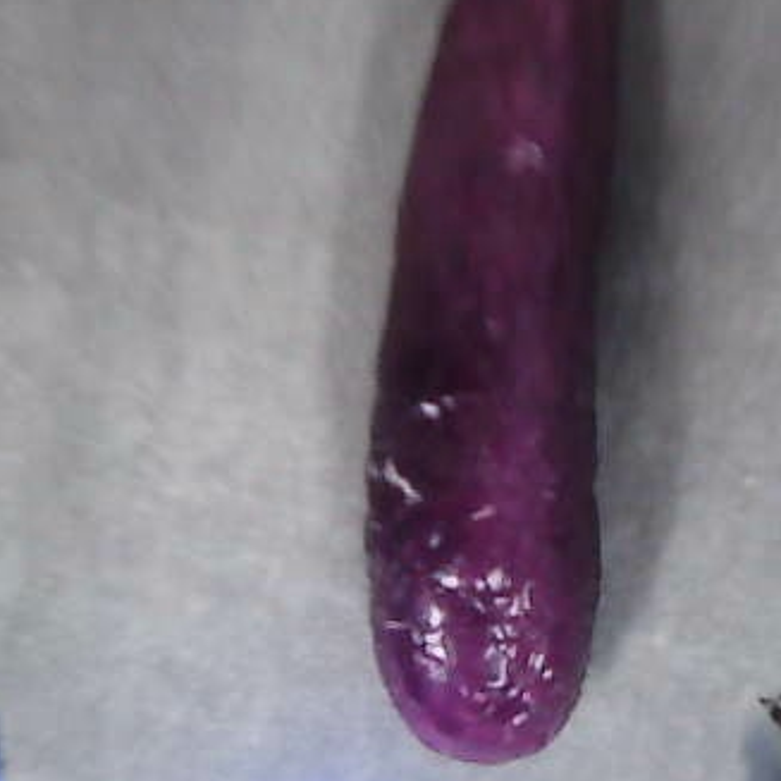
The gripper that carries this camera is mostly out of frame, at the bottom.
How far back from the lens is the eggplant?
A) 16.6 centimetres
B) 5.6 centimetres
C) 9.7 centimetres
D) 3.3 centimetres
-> A) 16.6 centimetres
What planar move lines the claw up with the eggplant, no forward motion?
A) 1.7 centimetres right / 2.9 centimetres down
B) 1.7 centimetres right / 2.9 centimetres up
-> B) 1.7 centimetres right / 2.9 centimetres up
